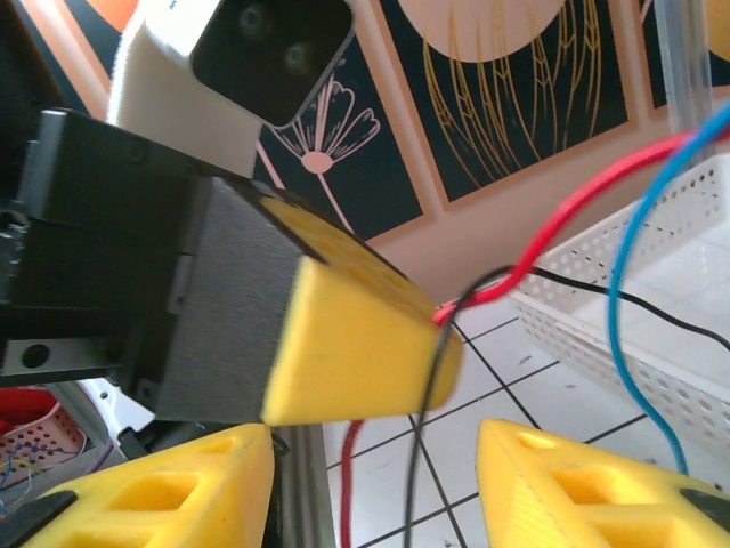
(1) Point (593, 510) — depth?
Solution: The camera is 5.9 cm from point (593, 510).
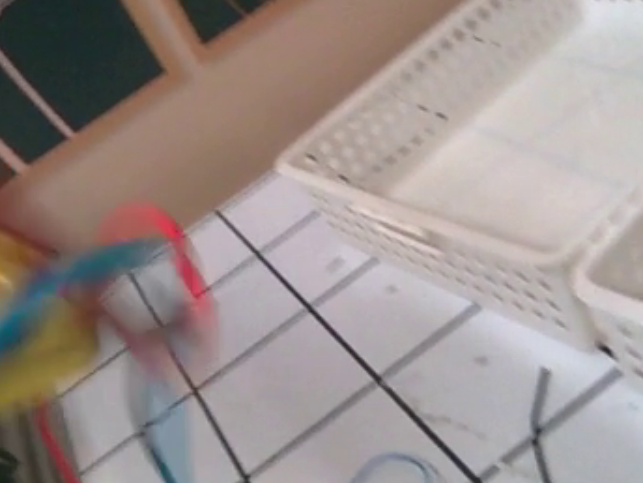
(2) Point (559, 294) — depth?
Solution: The camera is 36.7 cm from point (559, 294).
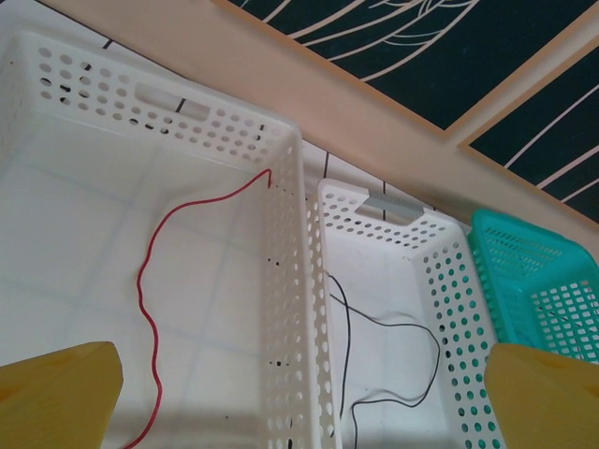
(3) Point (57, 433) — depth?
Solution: The camera is 7.2 cm from point (57, 433).
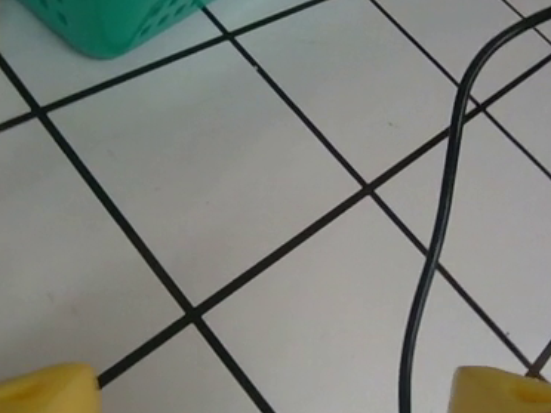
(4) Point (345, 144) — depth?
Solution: The camera is 26.9 cm from point (345, 144).
